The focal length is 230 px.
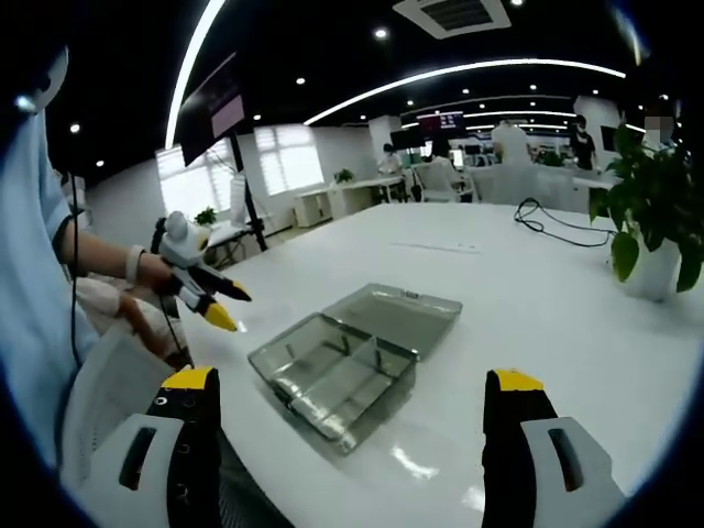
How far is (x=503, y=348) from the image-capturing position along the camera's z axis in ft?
0.750

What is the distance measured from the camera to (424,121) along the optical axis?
7.522 feet

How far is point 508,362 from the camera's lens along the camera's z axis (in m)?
0.207

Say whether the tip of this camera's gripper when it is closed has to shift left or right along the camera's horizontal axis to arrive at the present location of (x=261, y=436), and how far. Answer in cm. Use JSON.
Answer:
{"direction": "left", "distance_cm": 10.0}

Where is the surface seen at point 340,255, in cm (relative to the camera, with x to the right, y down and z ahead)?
(-3.5, -3.7, 64.9)

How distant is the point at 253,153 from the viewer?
4.351m

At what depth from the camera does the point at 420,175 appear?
2163 mm

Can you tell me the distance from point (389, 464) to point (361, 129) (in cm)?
724.3

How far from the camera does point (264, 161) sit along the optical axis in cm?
453.5

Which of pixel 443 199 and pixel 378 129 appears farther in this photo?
pixel 378 129

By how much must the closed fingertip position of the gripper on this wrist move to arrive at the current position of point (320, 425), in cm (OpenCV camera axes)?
(-3.0, 6.3, 2.9)

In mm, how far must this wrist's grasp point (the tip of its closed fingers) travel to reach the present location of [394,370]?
126

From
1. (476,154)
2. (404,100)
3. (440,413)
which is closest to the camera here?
(440,413)

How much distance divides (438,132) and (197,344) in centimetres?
289.4

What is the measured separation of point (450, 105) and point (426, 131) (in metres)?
3.303

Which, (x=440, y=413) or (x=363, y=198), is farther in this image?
(x=363, y=198)

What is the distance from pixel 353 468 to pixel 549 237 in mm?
693

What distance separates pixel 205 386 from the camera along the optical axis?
0.074m

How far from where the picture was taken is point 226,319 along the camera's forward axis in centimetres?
27.9

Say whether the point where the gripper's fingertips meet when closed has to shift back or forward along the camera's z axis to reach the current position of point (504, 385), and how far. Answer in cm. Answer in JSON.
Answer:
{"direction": "back", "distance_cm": 4.6}

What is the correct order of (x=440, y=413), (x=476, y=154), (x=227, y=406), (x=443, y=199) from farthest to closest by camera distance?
1. (x=476, y=154)
2. (x=443, y=199)
3. (x=227, y=406)
4. (x=440, y=413)

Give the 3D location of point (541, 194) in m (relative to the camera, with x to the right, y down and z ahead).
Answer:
(0.969, -0.384, 0.855)

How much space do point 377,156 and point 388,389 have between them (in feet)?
20.991

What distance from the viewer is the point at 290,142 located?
4.840m

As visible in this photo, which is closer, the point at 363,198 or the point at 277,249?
the point at 277,249

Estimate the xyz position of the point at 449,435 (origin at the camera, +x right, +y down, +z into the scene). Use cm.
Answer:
(8.6, 14.9, 15.6)

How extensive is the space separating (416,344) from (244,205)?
87.4 cm
